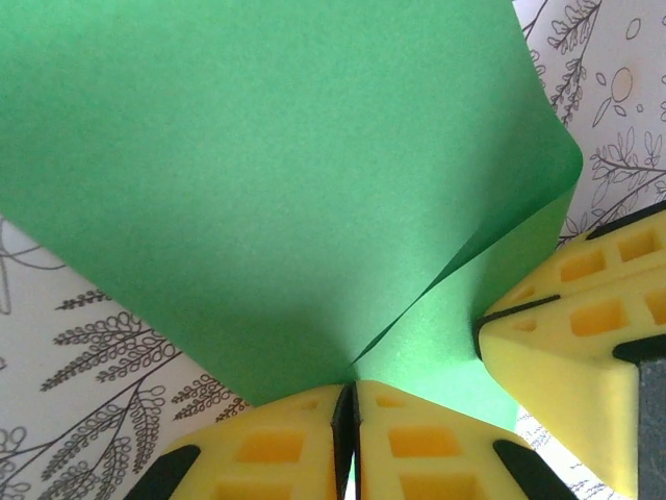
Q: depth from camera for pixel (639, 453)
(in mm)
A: 72 mm.
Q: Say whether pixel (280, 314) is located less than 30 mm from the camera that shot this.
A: No.
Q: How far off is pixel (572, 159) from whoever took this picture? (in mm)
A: 108 mm.
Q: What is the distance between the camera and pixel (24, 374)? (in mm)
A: 63 mm.
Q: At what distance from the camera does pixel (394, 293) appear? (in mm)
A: 91 mm.
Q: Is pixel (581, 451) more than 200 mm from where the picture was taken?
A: No.
